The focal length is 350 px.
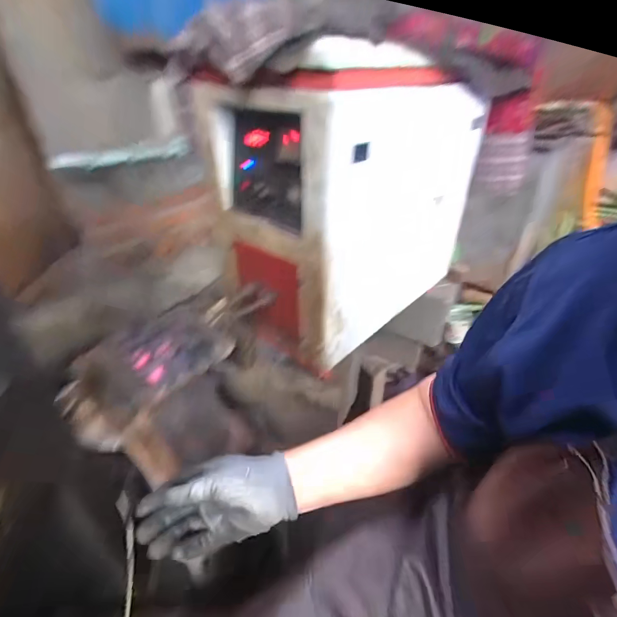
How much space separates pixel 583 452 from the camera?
190 millimetres

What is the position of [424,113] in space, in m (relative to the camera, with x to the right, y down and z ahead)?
(0.215, -0.361, 0.647)

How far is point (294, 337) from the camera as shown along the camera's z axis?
0.71 metres

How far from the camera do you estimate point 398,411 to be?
0.40m

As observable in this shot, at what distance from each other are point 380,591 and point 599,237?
369mm

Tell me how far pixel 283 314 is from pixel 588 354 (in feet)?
1.73

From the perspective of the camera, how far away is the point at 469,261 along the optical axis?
1.59 meters

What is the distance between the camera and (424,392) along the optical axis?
1.320 ft

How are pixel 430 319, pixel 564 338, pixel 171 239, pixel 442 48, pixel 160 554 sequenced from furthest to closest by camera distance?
1. pixel 171 239
2. pixel 430 319
3. pixel 442 48
4. pixel 160 554
5. pixel 564 338

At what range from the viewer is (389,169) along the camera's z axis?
64.2 cm

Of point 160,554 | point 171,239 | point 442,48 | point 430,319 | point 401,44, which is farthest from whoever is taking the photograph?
point 171,239

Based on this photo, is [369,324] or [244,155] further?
[369,324]

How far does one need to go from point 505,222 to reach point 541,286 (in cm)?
155.2

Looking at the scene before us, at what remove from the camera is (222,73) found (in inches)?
19.99

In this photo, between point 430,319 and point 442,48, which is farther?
point 430,319

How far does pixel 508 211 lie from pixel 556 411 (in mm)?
1584

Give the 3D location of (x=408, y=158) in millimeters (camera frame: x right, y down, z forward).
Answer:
(198, -296, 690)

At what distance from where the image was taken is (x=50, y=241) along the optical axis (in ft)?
1.89

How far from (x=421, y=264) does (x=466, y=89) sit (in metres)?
0.39

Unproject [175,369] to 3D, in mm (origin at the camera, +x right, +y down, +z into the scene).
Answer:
(-220, 101, 577)

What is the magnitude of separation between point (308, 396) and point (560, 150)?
146.9 centimetres

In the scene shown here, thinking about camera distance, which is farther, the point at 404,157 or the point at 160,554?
the point at 404,157

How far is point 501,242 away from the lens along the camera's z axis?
1627mm
